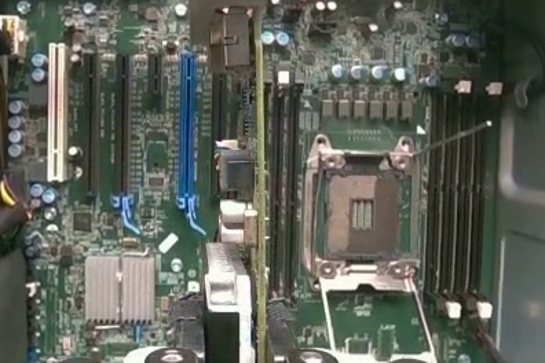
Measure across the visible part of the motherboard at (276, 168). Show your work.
Physical size: about 31.7 cm
Edges: (11, 164), (494, 172)
Apparent size = sqrt((494 - 11)^2 + (172 - 164)^2) = 483 px
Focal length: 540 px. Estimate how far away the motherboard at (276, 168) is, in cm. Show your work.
Depth = focal length * physical size / apparent size = 540 * 31.7 / 483 = 35.4 cm
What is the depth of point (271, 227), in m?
0.353
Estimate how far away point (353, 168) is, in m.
0.352
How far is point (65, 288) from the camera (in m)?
0.352
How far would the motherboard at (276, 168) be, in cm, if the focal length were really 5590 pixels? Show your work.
Depth = focal length * physical size / apparent size = 5590 * 31.7 / 483 = 366.9 cm
